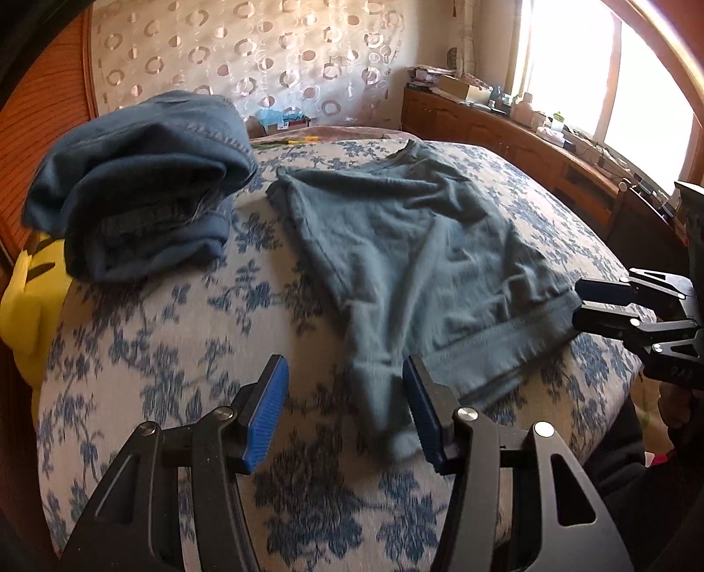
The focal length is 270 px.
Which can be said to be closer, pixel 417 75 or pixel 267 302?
pixel 267 302

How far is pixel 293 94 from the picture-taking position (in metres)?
1.59

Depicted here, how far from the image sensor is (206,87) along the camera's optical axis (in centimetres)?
128.3

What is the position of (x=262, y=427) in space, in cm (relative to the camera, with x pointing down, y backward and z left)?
(4.3, -7.9, 2.7)

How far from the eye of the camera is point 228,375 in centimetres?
13.5

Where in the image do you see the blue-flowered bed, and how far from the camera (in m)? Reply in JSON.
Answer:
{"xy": [185, 334], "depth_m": 0.149}

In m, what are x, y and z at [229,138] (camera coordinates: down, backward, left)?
(-0.100, -0.139, 0.073)

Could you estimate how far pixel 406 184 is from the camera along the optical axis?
0.811 feet

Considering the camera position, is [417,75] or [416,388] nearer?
[416,388]

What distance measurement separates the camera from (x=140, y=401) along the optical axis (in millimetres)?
116

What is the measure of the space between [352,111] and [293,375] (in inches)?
88.16

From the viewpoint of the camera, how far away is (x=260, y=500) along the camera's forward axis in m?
0.10

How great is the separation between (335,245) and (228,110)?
5.45 inches

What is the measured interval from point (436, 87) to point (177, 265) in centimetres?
224.1

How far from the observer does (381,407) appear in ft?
0.36

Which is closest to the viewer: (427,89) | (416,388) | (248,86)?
(416,388)

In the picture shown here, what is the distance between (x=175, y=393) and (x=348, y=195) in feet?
0.70

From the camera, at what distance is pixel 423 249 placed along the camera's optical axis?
0.620 ft
